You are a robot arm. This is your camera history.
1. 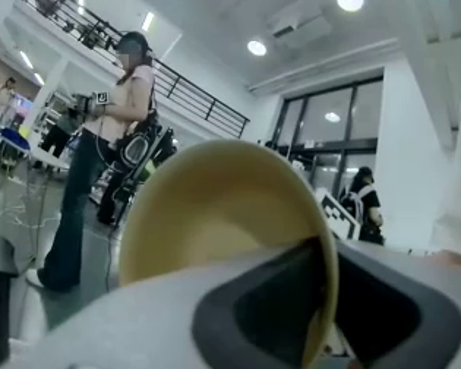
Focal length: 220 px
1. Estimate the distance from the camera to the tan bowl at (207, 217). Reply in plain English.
About 0.16m from the camera.
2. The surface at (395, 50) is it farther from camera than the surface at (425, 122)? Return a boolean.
True
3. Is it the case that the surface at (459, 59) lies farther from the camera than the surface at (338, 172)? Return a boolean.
False
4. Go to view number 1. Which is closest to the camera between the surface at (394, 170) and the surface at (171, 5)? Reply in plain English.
The surface at (394, 170) is closer.
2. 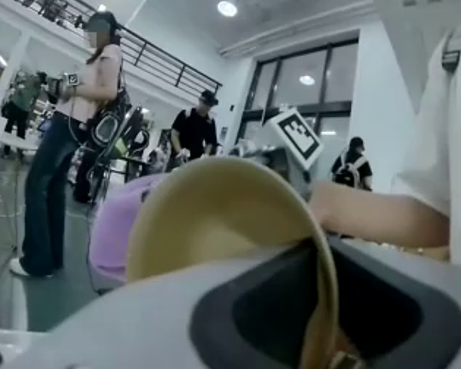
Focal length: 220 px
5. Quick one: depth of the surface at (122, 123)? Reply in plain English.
The surface at (122, 123) sits about 1.23m away.
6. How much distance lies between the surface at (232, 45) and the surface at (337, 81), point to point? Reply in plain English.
About 3.67m, straight-line.
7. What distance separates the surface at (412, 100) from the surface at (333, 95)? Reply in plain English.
They're about 2.03m apart.
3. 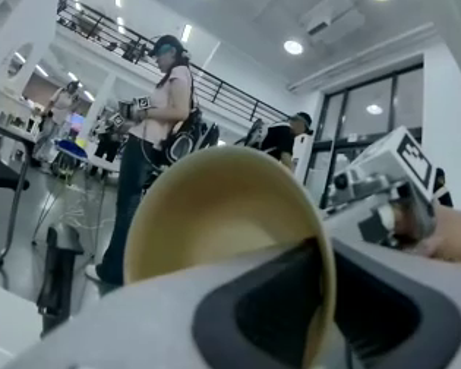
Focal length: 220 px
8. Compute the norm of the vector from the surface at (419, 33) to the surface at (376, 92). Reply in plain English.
1.80m
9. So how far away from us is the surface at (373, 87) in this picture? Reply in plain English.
4.31m from the camera.
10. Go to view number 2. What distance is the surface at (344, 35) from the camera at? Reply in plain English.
3.72m from the camera.
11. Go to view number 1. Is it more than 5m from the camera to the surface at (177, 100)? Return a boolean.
True
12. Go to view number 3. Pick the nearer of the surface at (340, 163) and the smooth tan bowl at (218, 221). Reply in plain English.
The smooth tan bowl at (218, 221) is closer to the camera.
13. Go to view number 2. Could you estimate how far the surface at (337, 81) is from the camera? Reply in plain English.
About 4.03m from the camera.
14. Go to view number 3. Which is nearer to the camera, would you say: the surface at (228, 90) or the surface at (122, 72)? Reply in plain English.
the surface at (122, 72)
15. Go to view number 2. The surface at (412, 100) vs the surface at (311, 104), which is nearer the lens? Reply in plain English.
The surface at (412, 100) sits closer.
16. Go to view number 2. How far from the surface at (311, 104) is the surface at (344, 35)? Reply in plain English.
Roughly 1.83m.
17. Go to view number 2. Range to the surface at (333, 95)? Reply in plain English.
Looks like 4.08m.
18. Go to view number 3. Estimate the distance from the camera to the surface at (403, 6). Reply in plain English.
The depth is 2.75m.
